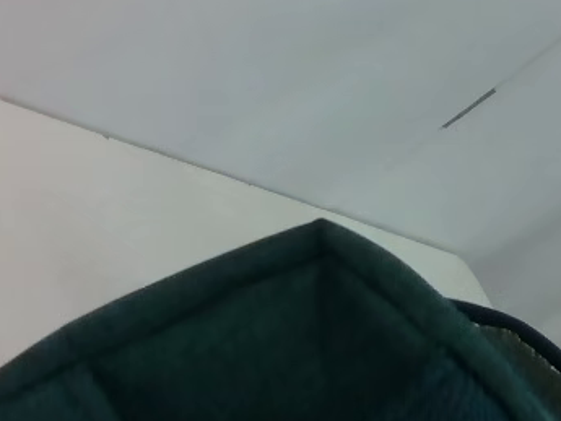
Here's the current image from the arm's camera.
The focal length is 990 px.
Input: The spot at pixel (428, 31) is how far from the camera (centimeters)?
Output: It's roughly 54.8 cm from the lens.
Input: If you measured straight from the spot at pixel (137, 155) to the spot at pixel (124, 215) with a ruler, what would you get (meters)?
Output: That's roughly 0.057 m.
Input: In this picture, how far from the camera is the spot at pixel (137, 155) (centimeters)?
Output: Somewhere near 52.6 cm.
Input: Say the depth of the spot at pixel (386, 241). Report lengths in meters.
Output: About 0.760 m.
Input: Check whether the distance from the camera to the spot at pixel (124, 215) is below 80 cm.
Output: yes
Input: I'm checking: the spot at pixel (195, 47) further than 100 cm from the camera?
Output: no
